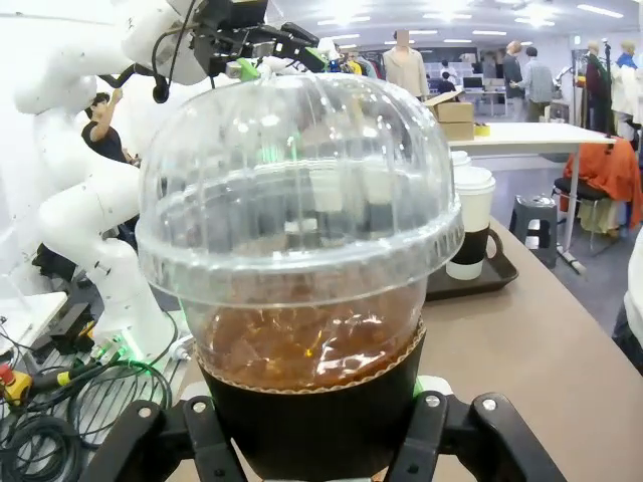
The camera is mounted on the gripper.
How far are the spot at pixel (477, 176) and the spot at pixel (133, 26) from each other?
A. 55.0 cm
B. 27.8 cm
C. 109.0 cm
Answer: A
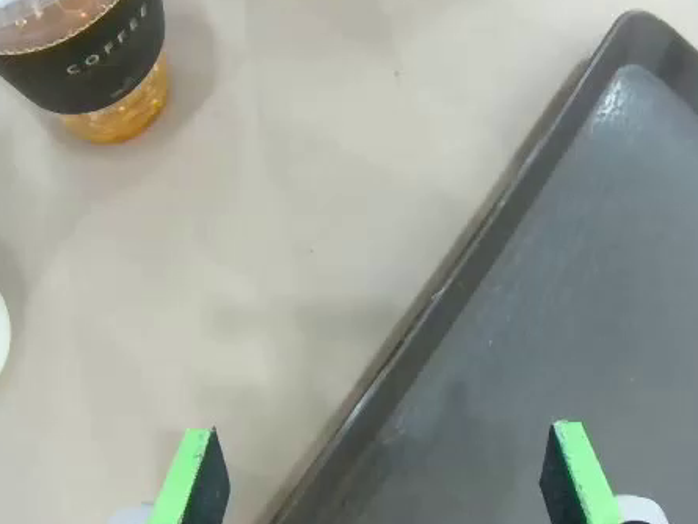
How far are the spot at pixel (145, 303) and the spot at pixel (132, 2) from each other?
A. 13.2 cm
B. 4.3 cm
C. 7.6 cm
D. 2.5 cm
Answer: A
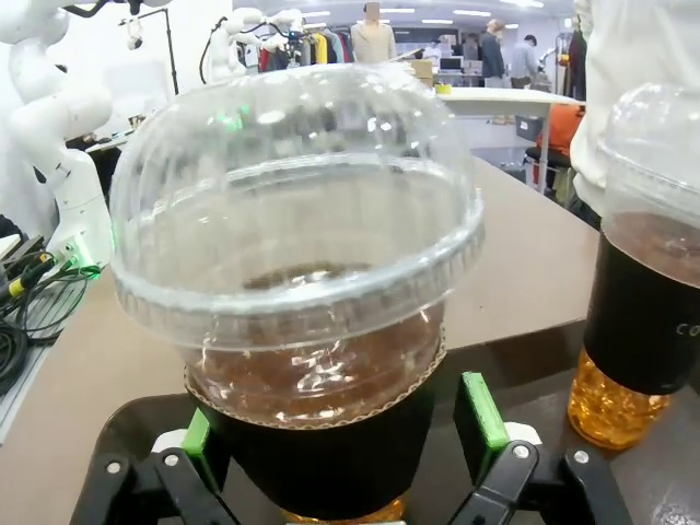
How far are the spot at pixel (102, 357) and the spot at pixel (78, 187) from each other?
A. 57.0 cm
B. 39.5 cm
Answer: A
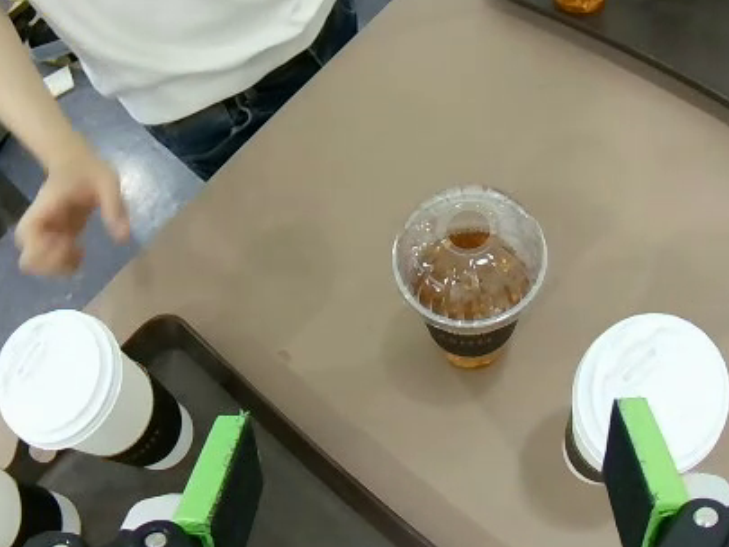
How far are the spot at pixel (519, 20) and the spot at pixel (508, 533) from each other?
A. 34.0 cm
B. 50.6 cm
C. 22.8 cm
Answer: B
